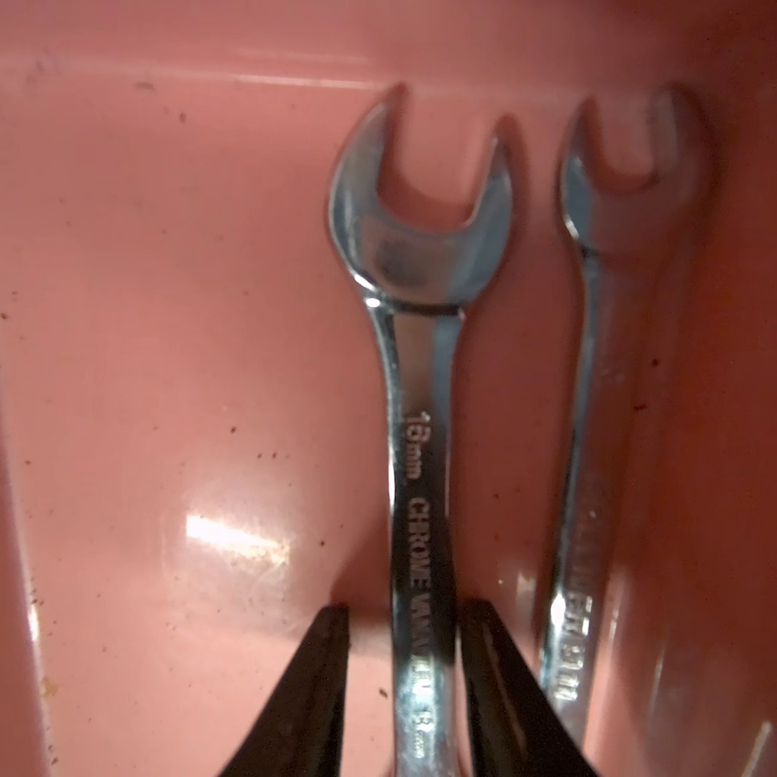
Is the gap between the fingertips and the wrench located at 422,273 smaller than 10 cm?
Yes
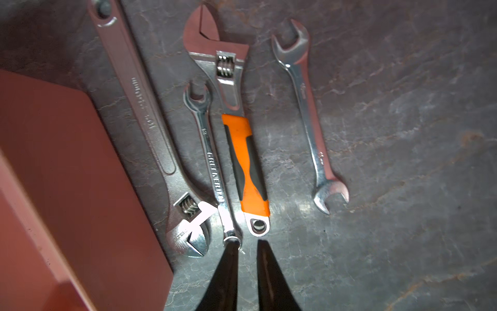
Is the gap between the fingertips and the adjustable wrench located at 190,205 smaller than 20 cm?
Yes
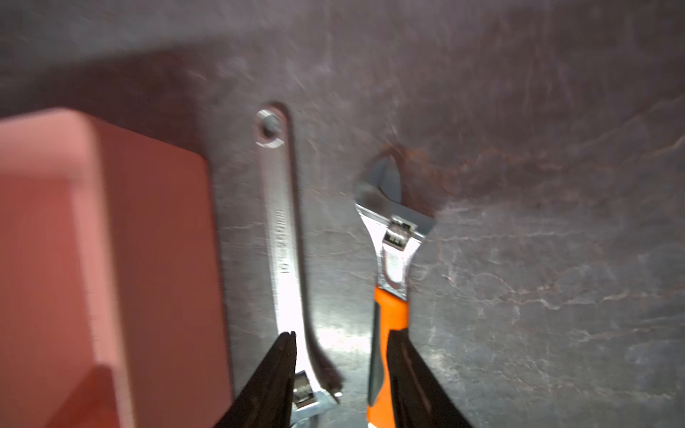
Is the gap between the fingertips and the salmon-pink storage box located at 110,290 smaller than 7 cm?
No
